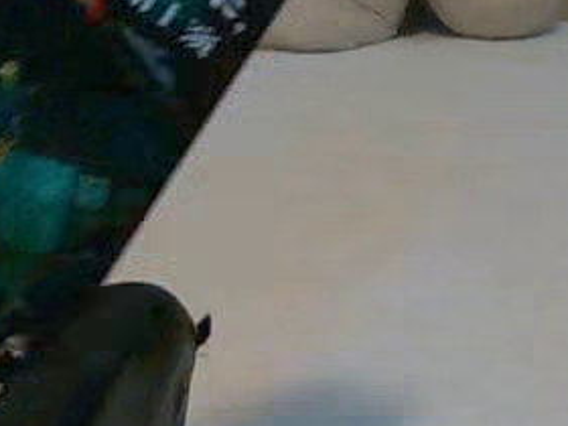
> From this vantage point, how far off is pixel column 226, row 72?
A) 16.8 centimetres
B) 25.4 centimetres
B) 25.4 centimetres
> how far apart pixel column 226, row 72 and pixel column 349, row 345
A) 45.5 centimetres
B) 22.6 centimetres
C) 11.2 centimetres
B) 22.6 centimetres
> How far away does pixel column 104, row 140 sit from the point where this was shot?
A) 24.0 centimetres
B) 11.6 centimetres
A) 24.0 centimetres
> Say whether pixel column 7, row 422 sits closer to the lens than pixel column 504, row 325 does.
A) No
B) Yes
B) Yes
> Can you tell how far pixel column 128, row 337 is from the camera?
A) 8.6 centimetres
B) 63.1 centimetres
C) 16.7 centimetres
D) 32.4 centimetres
A) 8.6 centimetres
